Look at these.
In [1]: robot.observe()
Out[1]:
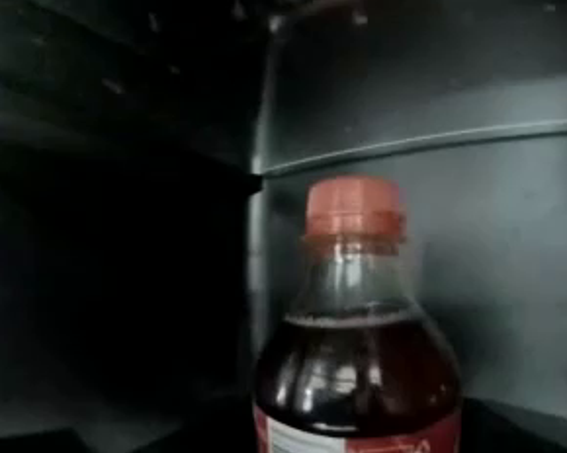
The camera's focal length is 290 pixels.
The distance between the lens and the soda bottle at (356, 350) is 0.066 metres.
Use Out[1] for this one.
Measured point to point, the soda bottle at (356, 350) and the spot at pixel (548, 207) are 0.105 metres apart.
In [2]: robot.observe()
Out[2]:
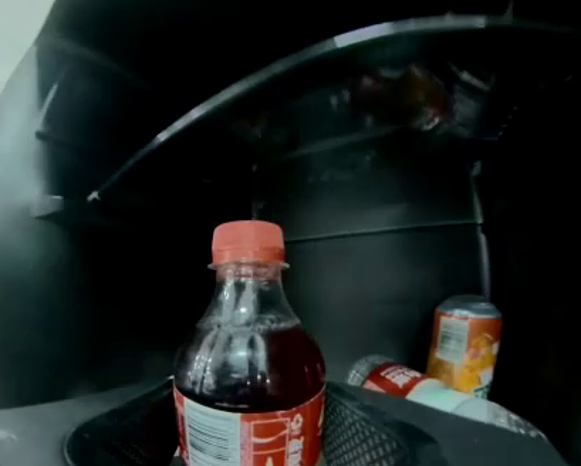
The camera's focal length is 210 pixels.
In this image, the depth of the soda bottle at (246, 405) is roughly 0.049 metres.
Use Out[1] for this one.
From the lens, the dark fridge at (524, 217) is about 0.098 metres away.
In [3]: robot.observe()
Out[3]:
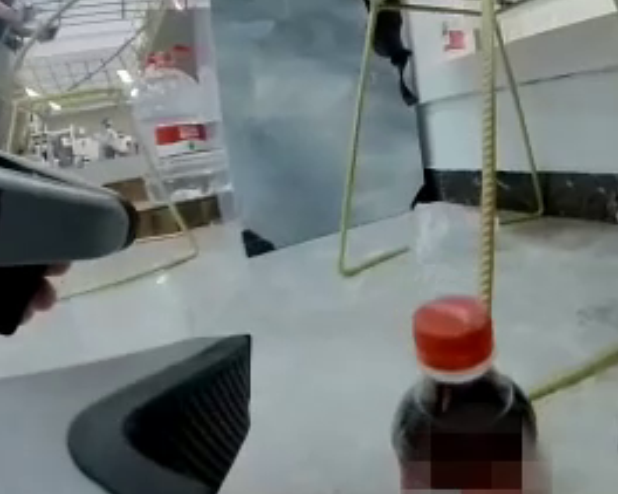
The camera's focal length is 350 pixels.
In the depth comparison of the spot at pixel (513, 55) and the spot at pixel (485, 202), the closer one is the spot at pixel (485, 202).
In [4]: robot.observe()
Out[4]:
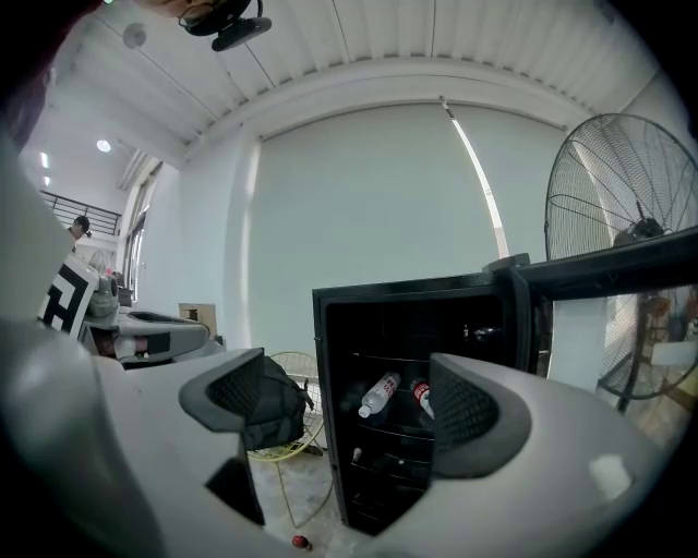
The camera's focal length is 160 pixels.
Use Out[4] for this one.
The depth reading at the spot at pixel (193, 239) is 1.089 metres.
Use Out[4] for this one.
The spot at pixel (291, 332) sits 1.046 metres from the camera.
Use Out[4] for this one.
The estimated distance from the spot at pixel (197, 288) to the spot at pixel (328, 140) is 1.568 metres.
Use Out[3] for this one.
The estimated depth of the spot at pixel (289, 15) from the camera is 0.722 metres.
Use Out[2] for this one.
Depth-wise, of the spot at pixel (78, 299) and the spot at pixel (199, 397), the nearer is the spot at pixel (199, 397).
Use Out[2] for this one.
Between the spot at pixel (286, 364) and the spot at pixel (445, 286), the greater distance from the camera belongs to the spot at pixel (445, 286).
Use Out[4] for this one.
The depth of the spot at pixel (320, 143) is 1.126 metres.
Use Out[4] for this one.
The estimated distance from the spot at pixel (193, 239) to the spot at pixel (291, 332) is 1.161 metres.
